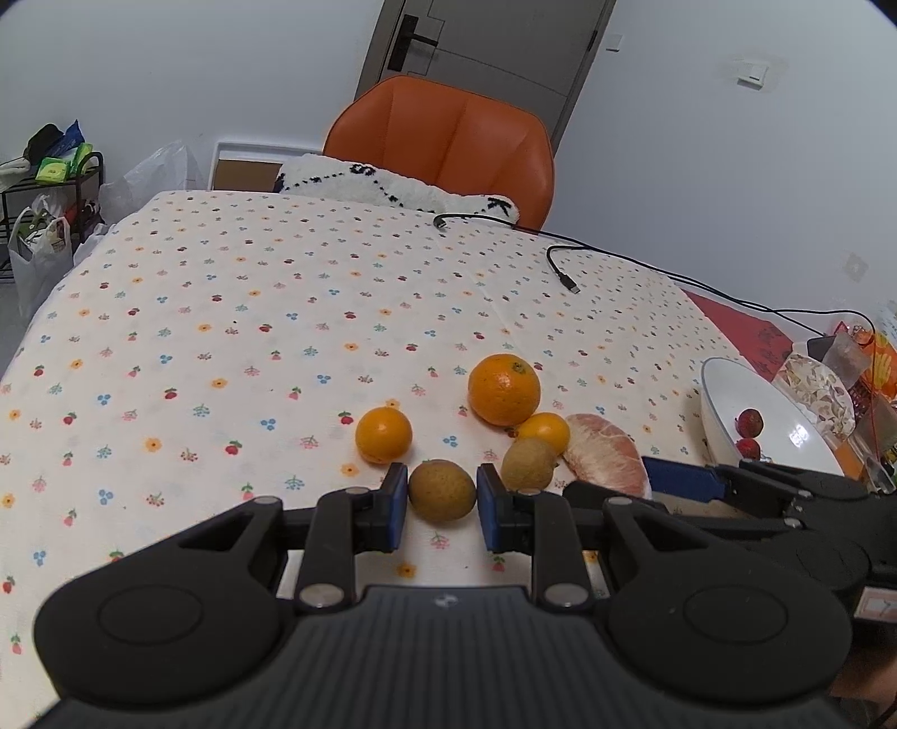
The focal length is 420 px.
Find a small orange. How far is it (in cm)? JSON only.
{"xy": [546, 426], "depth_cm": 20.5}
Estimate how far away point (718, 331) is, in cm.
49.1
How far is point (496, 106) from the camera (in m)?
0.782
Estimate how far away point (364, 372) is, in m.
0.226
